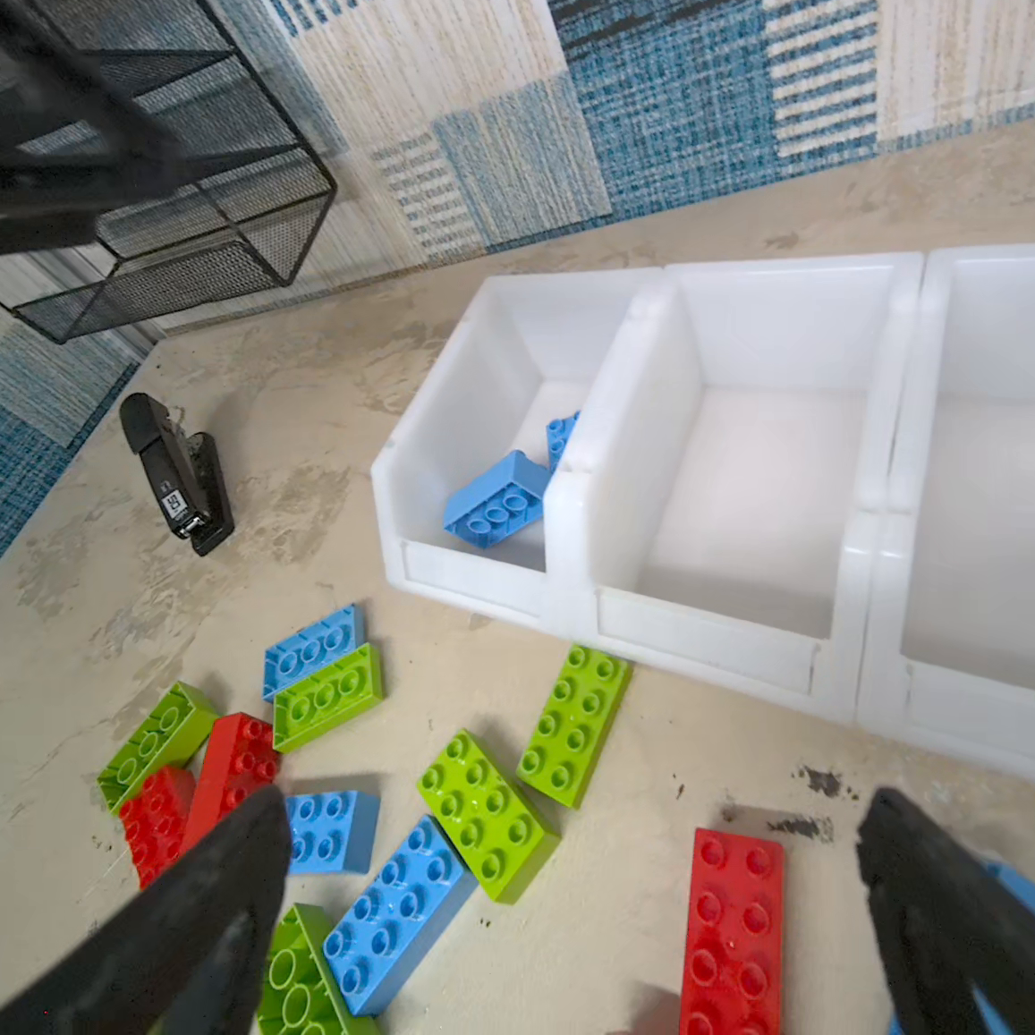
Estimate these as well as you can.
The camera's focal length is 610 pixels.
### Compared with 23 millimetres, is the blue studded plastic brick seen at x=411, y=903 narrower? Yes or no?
No

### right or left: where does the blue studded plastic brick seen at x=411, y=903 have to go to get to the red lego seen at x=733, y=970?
Right

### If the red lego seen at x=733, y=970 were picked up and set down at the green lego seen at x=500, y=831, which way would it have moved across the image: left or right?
Left

